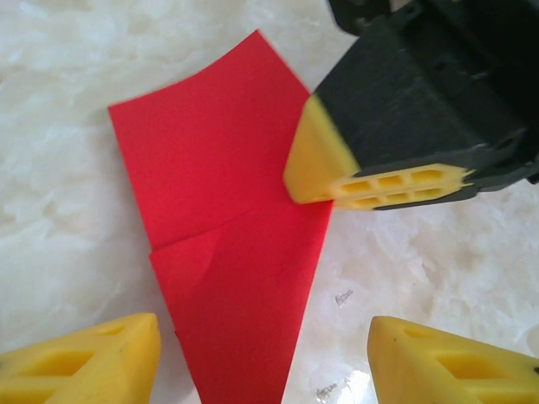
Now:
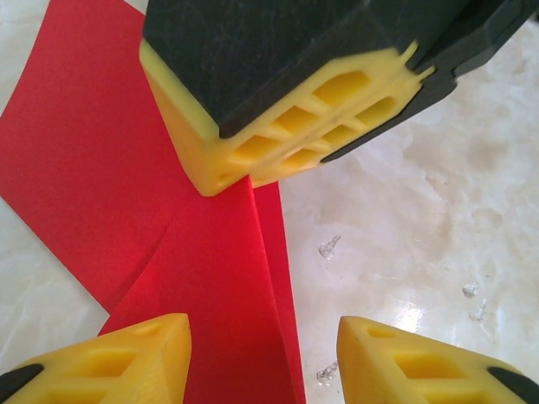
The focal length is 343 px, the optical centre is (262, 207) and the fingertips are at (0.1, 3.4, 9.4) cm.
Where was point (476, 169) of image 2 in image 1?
[458, 268]
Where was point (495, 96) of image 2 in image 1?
[483, 214]
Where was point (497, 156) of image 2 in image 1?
[476, 261]
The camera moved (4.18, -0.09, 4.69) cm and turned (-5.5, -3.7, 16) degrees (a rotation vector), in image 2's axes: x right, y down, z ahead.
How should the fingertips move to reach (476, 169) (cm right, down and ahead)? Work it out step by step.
Match in image 1: (458, 268)
Lens distortion: small, but there's too little parallax to triangulate reliably
Depth ≈ 19.4 cm
Right of the camera ≈ 12.3 cm
Down from the camera ≈ -2.2 cm
Offset = (right, down, depth) - fingertips = (12.3, -2.2, 19.4) - (0.1, 3.4, 9.4) = (12.2, -5.6, 10.0) cm
Is that point where the fingertips would close? no
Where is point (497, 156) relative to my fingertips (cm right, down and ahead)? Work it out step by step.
Match in image 1: (476, 261)
Lens distortion: small
Without the rotation = (476, 261) rotated by (5.5, 3.7, -16) degrees = (510, 163)
Disparity in x = 510 - 497 = 13 px
Pixels from centre = 510 - 262 = 248 px
Depth = (focal length × move right - pixels from centre × move ahead) / disparity = (343 × 4.18 - 248 × 4.69) / 13 = (1433.74 - 1163.12) / 13 = 270.62 / 13 = 20.8 cm
Right of the camera ≈ 14.5 cm
Down from the camera ≈ -3.2 cm
Offset = (right, down, depth) - fingertips = (14.5, -3.2, 20.8) - (0.1, 3.4, 9.4) = (14.4, -6.6, 11.4) cm
Is that point where the fingertips would close? no
